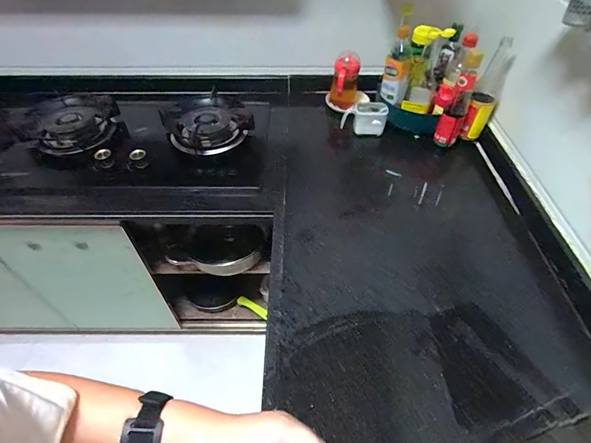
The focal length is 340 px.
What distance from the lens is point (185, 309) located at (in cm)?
142.9

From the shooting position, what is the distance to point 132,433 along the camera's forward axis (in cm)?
32.4

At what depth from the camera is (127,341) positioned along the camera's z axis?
1.48m

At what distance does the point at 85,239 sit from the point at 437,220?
1034 mm

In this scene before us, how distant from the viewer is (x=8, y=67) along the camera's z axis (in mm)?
1083

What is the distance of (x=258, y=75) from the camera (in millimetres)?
1222

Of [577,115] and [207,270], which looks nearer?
[577,115]

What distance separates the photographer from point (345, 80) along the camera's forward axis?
1.10 metres

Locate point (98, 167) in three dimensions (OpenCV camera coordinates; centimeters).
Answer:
(-53.1, -14.6, 92.6)

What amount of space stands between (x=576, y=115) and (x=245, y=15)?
0.96 m

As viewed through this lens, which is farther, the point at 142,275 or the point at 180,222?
the point at 142,275

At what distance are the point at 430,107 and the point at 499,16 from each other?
0.34 m

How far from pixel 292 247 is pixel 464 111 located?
1.993ft

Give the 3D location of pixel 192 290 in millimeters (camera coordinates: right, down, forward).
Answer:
(-429, 286, 1430)

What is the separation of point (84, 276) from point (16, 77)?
68.7 cm

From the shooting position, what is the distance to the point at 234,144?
102.1 centimetres

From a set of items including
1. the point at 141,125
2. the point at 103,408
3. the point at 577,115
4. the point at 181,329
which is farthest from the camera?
the point at 181,329

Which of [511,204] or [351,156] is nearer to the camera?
[511,204]

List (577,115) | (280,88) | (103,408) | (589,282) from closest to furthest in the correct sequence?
(103,408)
(589,282)
(577,115)
(280,88)

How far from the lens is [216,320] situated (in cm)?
143.8

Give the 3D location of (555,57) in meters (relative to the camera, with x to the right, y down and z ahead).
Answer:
(0.578, -0.366, 0.766)

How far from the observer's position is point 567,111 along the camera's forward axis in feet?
2.44

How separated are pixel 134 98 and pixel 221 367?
116.5 cm
